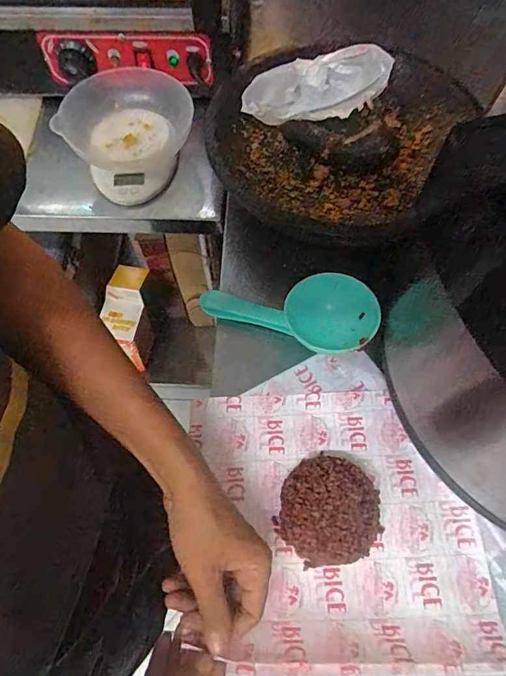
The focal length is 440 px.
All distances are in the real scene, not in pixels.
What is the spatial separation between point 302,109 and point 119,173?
0.257 meters

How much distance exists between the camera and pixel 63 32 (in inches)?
23.23

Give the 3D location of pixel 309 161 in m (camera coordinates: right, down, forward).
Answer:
(0.072, -0.226, 0.565)

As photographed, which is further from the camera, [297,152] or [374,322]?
[297,152]

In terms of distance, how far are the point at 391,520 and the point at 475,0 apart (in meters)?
0.563

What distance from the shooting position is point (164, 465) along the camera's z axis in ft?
1.140

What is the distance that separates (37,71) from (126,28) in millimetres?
167

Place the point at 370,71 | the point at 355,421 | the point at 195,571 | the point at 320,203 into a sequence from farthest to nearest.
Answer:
the point at 370,71 → the point at 320,203 → the point at 355,421 → the point at 195,571

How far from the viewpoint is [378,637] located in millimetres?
361

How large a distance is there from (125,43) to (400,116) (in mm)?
380

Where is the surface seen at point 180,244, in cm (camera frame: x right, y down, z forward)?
(-16.1, -20.8, 98.3)

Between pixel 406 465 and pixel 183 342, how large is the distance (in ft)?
3.124

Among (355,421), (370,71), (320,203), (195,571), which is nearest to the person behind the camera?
(195,571)

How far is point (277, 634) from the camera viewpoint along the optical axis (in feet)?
1.180

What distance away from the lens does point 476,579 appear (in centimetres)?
39.0

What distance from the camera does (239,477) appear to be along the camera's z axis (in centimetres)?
44.0

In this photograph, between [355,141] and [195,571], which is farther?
[355,141]

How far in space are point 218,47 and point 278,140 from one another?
0.198 meters

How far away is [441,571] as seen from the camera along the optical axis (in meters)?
0.395

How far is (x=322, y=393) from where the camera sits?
477 millimetres

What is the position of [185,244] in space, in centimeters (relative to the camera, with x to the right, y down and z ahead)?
(-15.0, -20.7, 97.8)

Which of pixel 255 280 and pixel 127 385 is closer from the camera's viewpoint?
pixel 127 385

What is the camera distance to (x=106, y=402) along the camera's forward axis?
349 millimetres
